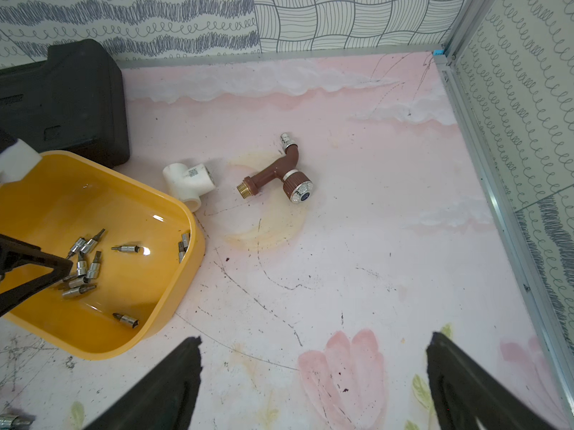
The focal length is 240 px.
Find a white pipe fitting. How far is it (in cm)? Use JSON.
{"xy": [189, 182], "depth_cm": 32.2}
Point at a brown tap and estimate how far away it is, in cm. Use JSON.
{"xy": [282, 169], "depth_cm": 34.7}
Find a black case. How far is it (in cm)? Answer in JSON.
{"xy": [55, 100], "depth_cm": 32.3}
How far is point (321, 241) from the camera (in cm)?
33.9
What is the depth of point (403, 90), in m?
0.437
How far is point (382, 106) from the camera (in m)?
0.424
